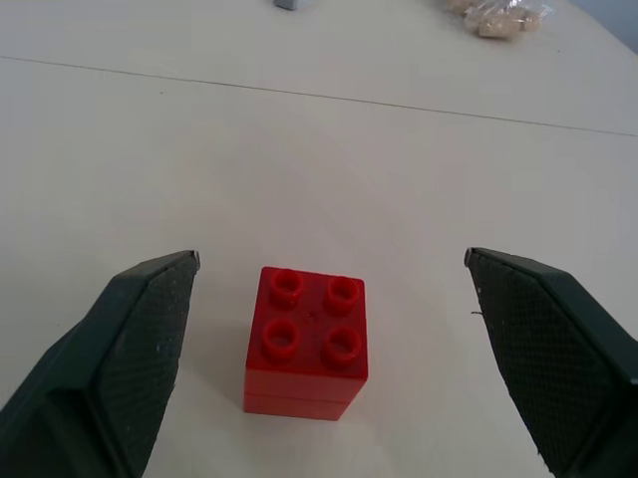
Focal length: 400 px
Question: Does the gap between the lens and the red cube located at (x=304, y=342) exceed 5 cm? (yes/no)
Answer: Yes

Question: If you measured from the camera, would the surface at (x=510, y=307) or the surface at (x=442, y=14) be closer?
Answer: surface at (x=510, y=307)

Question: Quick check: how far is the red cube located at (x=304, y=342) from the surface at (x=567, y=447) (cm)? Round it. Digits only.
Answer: 6

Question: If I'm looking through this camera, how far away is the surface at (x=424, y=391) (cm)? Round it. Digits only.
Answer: 14

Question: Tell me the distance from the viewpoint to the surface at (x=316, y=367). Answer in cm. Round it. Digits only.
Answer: 11

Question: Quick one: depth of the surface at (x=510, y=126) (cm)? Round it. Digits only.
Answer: 29

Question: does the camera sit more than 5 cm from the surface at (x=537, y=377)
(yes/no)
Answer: Yes

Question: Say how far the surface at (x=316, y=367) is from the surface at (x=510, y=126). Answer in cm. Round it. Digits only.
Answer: 26

